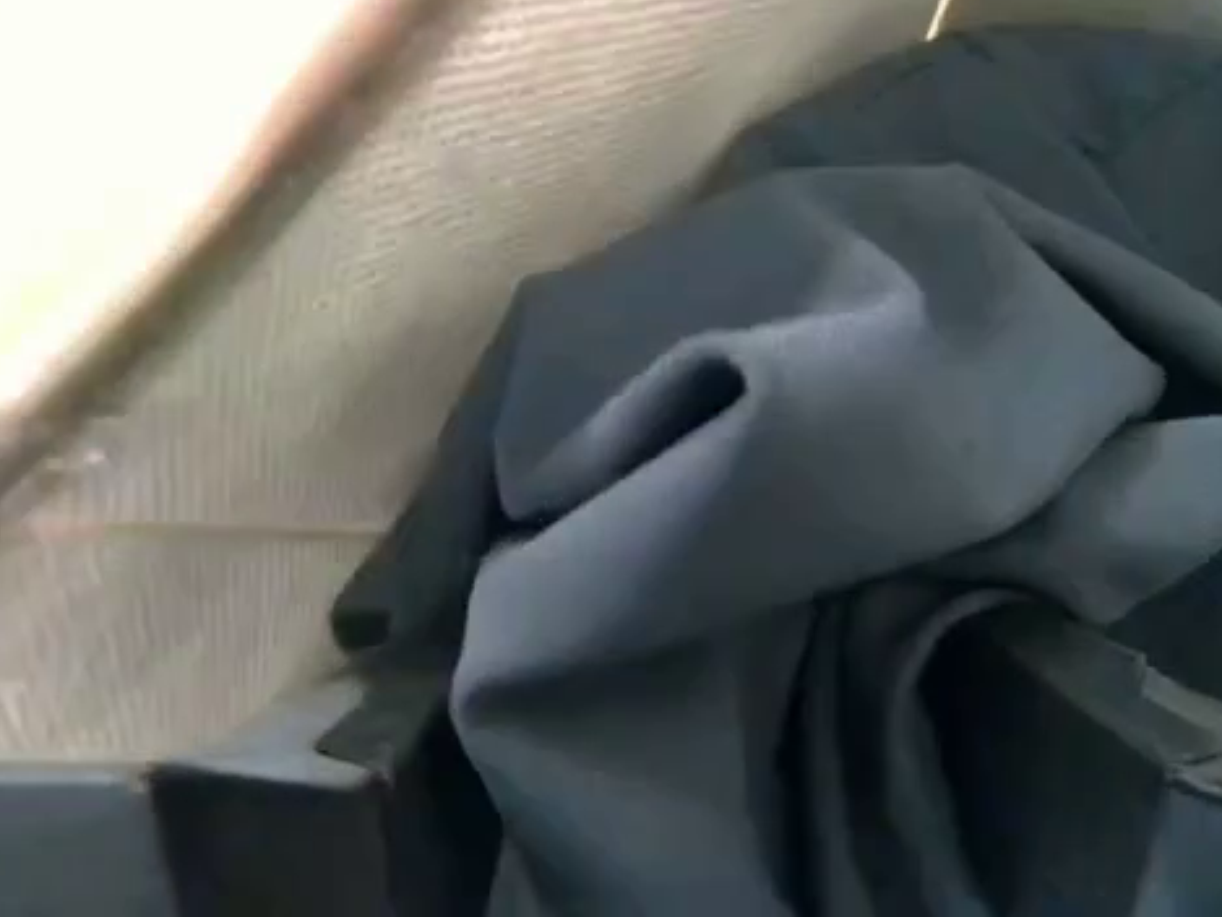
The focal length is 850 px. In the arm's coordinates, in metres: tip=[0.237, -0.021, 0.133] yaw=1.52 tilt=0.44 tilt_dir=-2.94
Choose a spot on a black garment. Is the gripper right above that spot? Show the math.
Black garment: at (673, 735)
Spot straight below the gripper: (730, 602)
Gap right in the picture ~ -0.004 m
Gap up in the picture ~ -0.010 m
Picture right, in the arm's axes = (cos(yaw), sin(yaw)) = (cos(1.52), sin(1.52)) = (0.051, 0.999)
Picture up, in the arm's axes = (-sin(yaw), cos(yaw)) = (-0.999, 0.051)
Move = gap right * picture right + gap up * picture up = -0.004 * (0.051, 0.999) + (-0.010) * (-0.999, 0.051) = (0.010, -0.005) m
Goal = tip + move = (0.237, -0.021) + (0.010, -0.005) = (0.247, -0.026) m
Length of the move = sqrt(0.010**2 + (-0.005)**2) = 0.011 m
Lined up (within 0.02 m)? 0.011 < 0.02, so yes
